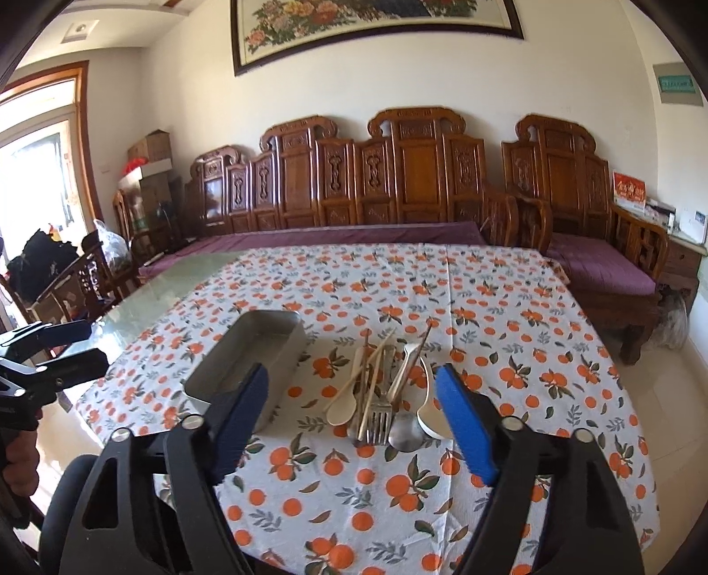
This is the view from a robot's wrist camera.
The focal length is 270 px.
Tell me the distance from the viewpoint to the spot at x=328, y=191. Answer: 1.464 m
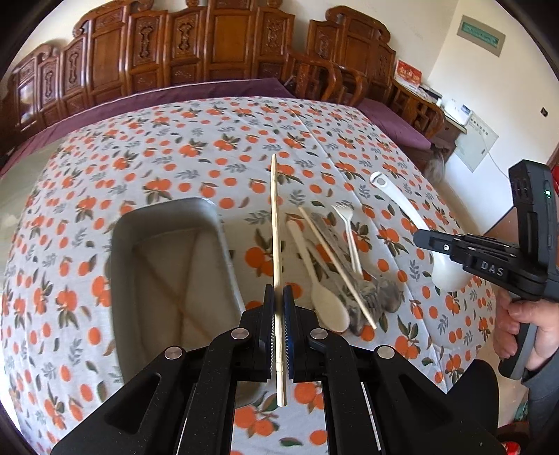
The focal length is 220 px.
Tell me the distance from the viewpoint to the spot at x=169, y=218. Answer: 0.233 m
